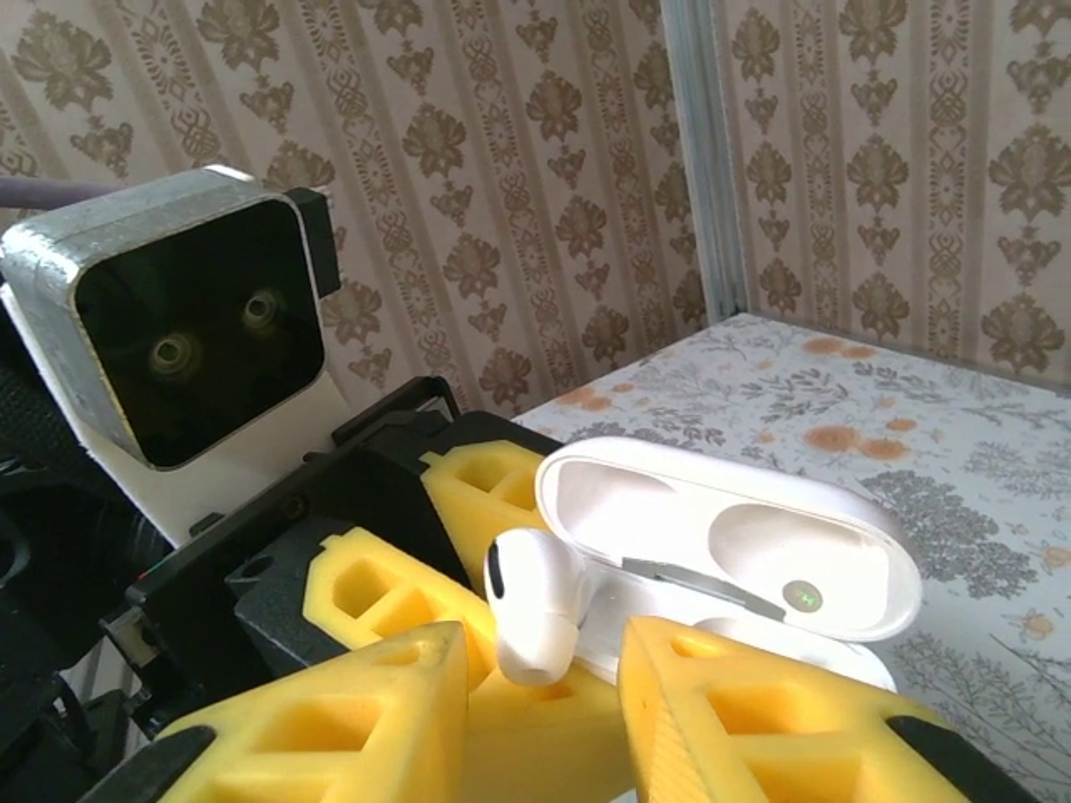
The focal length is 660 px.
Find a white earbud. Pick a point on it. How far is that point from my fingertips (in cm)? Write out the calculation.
Where the fingertips would meet: pixel (548, 649), depth: about 9.3 cm
White earbud: pixel (538, 581), depth: about 8.9 cm
Ahead = object depth - fingertip depth = 8.9 - 9.3 = -0.4 cm
Right of the fingertips: about -0.2 cm
Down from the fingertips: about -1.1 cm
Distance = sqrt(ahead^2 + right^2 + down^2) = sqrt((-0.4)^2 + (-0.2)^2 + (-1.1)^2) = 1.2 cm
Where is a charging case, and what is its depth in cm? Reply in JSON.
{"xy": [812, 547], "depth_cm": 9.3}
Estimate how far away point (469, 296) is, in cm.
73.5
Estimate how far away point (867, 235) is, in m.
0.67
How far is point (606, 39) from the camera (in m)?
0.72
